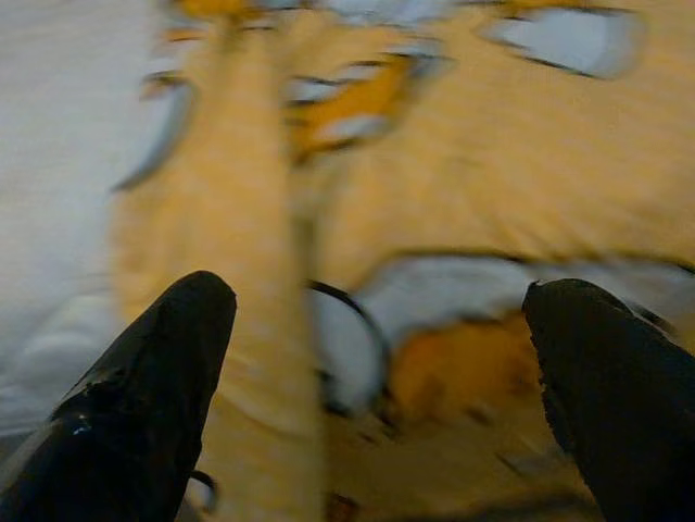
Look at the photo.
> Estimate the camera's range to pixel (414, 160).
0.313 m
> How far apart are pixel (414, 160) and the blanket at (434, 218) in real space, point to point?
0.046 m
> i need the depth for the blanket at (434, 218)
0.298 m
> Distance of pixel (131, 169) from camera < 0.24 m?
no
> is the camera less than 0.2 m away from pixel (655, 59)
no
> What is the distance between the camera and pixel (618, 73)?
0.356 m
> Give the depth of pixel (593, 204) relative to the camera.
0.294 m
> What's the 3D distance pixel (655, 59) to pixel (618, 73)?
0.038 m
